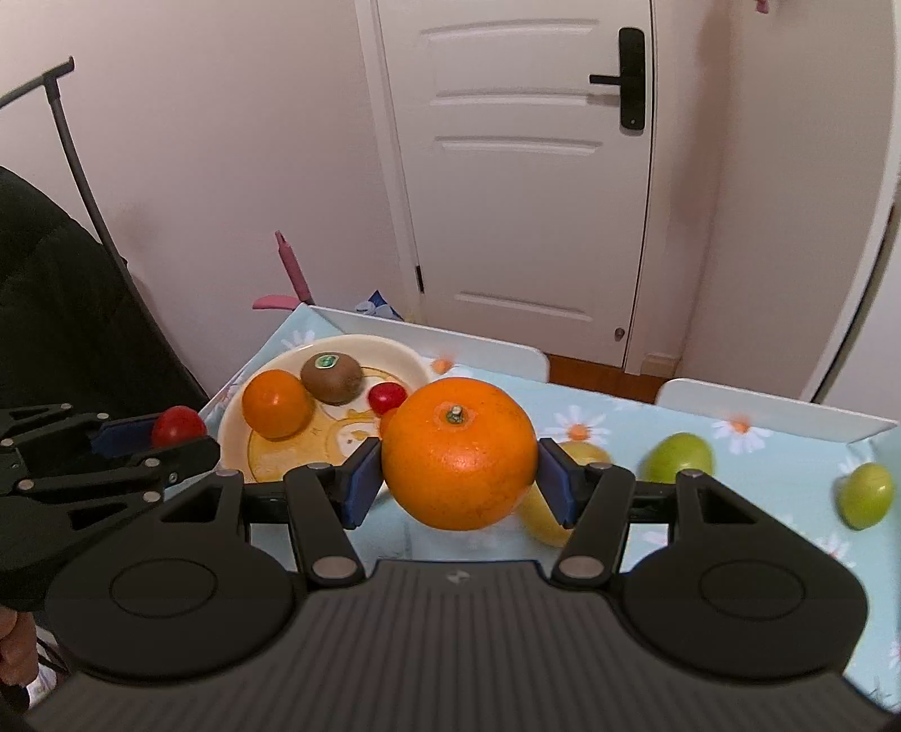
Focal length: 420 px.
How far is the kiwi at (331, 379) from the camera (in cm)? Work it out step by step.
Actual size ~ 4.8 cm
Endpoints: (331, 352), (331, 404)
Size in the image = 404 - 352 = 52 px
Depth = focal length * actual size / size in the image = 420 * 4.8 / 52 = 38.8 cm
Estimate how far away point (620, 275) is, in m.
1.192
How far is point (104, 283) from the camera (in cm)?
46.2
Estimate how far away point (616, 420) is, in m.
0.334
